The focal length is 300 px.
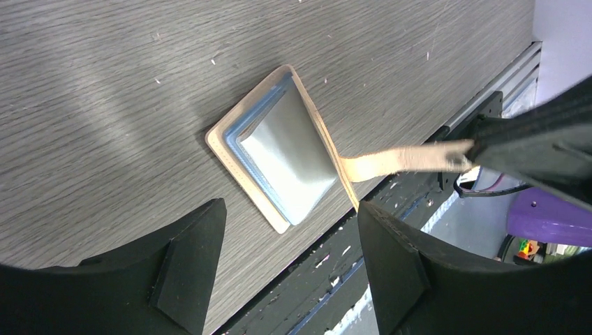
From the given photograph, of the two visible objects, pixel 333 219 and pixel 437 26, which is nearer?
pixel 333 219

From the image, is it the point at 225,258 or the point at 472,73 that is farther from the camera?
the point at 472,73

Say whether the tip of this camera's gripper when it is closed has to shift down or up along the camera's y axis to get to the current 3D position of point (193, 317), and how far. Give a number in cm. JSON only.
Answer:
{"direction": "down", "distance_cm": 3.3}

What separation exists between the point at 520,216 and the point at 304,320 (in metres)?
0.617

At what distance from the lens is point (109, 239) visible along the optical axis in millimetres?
163

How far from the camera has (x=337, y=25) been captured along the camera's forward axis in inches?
9.24

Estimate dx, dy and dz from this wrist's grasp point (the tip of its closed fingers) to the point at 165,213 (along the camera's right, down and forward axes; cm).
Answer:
(-7.5, 0.9, 3.0)

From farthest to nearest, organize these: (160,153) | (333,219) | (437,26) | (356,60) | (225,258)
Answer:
(437,26)
(333,219)
(356,60)
(225,258)
(160,153)

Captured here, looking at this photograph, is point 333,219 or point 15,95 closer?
point 15,95

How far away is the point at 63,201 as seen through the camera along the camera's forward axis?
146 millimetres

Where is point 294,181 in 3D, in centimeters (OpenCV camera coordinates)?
(-0.1, 1.0, 22.6)

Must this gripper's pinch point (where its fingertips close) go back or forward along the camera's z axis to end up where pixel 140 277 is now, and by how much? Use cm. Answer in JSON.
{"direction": "back", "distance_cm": 8.1}

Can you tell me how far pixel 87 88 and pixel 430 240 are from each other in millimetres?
161

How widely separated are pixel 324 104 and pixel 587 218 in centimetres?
68.2

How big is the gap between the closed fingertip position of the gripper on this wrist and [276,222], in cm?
8.8

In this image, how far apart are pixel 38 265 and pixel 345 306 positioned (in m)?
0.272

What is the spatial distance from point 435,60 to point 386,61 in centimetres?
9.6

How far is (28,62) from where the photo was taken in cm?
12.8

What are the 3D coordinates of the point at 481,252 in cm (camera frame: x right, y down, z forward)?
(37.9, 17.3, 61.1)

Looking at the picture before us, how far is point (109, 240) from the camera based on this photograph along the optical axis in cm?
16.3

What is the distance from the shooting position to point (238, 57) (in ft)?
0.616

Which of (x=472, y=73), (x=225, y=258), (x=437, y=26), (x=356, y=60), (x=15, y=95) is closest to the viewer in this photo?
(x=15, y=95)

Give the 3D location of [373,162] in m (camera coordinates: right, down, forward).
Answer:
(0.042, -0.003, 0.164)

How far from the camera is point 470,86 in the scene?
41.3cm

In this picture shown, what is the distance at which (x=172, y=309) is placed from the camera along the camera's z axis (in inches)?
3.40

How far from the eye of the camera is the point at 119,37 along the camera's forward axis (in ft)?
0.479
